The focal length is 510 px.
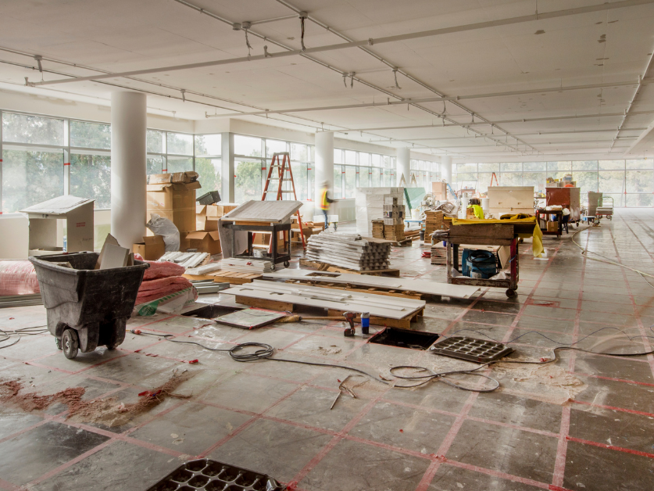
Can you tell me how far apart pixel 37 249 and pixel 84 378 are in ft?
19.1

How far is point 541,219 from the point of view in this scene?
1721cm

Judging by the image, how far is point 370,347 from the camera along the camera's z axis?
4.98 metres

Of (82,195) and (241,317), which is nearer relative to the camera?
(241,317)

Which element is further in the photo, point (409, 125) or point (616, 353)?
point (409, 125)

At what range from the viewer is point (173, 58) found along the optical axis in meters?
8.92

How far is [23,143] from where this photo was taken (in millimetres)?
11758

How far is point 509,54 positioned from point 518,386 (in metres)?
6.74

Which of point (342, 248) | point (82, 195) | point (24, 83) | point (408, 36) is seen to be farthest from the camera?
point (82, 195)

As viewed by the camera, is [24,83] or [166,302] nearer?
[166,302]

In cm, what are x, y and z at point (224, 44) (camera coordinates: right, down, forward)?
(-164, -322, 818)

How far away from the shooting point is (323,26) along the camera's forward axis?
734 centimetres

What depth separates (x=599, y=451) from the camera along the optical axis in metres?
2.96

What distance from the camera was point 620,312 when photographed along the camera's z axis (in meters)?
6.41

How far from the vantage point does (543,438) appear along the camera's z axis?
312 centimetres

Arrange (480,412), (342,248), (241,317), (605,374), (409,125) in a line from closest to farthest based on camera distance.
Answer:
1. (480,412)
2. (605,374)
3. (241,317)
4. (342,248)
5. (409,125)

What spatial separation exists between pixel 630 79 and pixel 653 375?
8.84 m

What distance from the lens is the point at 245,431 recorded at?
10.4ft

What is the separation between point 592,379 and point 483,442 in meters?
1.57

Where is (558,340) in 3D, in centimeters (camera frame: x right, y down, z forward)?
(233, 96, 521)

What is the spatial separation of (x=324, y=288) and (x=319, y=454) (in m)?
4.19

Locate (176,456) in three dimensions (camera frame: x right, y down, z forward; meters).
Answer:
(-0.86, 1.19, 2.89)

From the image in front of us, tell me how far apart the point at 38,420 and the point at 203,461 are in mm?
1326
